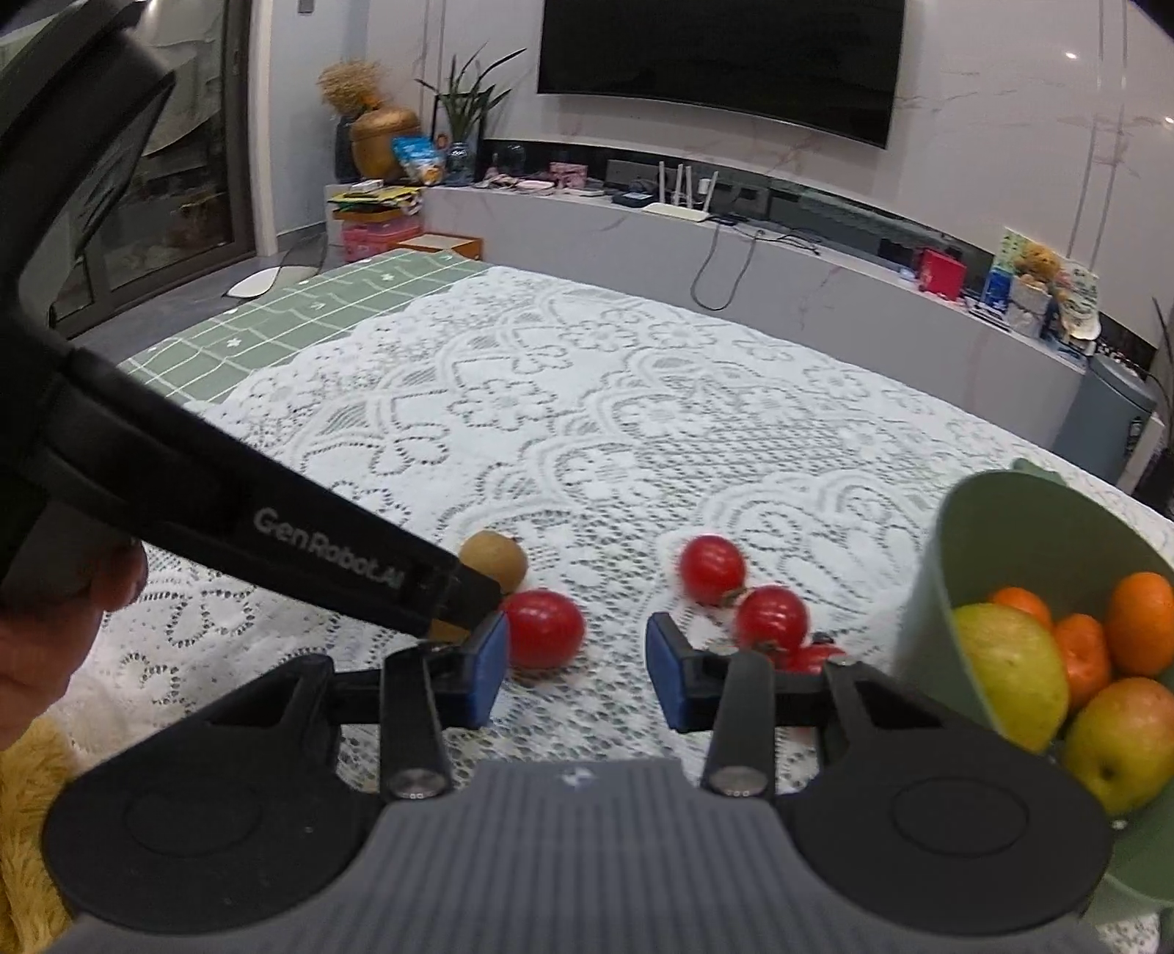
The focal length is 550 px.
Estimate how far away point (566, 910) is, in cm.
3.8
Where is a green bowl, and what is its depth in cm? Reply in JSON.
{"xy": [1004, 528], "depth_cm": 18.9}
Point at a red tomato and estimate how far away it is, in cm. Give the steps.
Position in the image: (544, 621)
Endpoints: (540, 589), (550, 668)
Span in pixels = √((550 - 540)² + (668 - 589)²) = 80 px
Real span ≈ 2.8 cm
Distance from the camera = focal length × real span / span in pixels = 550 × 2.8 / 80 = 19.2 cm
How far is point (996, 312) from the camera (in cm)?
129.3
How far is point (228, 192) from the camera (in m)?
1.993
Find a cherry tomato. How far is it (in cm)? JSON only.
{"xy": [772, 617], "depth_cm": 19.6}
